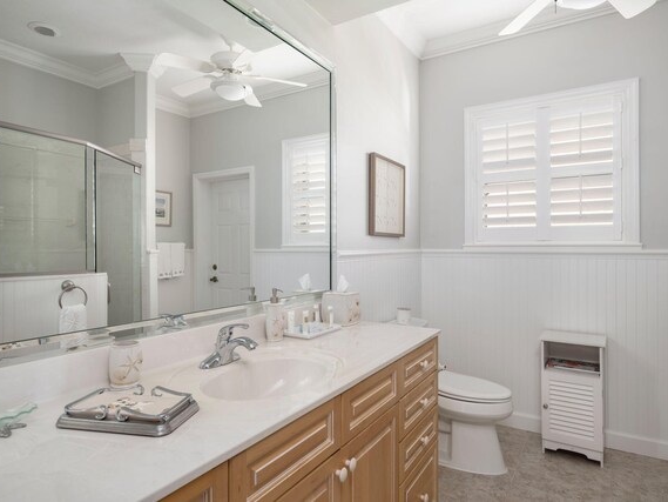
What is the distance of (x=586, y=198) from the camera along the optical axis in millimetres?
2871

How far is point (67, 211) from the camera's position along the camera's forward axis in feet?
3.60

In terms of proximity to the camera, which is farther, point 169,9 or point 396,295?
point 396,295

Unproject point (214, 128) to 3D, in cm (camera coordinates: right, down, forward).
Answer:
(-47, -48, 163)

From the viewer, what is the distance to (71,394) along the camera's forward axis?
106 centimetres

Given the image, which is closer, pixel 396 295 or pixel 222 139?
pixel 222 139

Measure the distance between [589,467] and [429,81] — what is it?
115 inches

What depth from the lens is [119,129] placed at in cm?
125

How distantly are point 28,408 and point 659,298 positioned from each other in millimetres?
3247

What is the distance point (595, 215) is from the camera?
2.85 metres

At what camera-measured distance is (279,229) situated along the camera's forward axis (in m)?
2.04

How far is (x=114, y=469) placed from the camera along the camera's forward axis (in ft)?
2.35

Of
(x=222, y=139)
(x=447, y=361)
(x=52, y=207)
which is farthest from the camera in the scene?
(x=447, y=361)

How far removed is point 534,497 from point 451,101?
2.72m

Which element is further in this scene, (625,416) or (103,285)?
(625,416)

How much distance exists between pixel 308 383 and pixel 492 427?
62.8 inches

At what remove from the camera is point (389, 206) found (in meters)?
2.90

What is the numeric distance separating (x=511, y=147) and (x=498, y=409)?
6.03ft

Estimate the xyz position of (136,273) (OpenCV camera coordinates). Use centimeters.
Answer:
(-63, 7, 132)

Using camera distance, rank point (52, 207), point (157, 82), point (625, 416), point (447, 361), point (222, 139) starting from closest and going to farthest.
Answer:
point (52, 207) < point (157, 82) < point (222, 139) < point (625, 416) < point (447, 361)

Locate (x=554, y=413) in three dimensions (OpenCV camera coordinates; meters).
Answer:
(1.40, 1.03, 2.70)

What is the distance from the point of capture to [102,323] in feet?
3.95

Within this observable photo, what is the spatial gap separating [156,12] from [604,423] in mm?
3338
